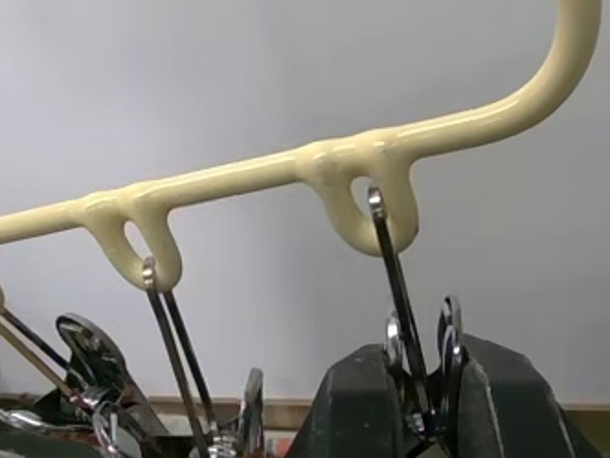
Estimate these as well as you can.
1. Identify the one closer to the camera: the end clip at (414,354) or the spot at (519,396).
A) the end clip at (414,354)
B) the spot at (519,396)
B
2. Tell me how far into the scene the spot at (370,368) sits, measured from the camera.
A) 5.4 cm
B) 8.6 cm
B
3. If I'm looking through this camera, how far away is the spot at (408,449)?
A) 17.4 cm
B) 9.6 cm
B
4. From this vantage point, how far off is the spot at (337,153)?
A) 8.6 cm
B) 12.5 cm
B
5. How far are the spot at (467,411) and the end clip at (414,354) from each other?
1.8 cm
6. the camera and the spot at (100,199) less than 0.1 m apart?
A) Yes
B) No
B
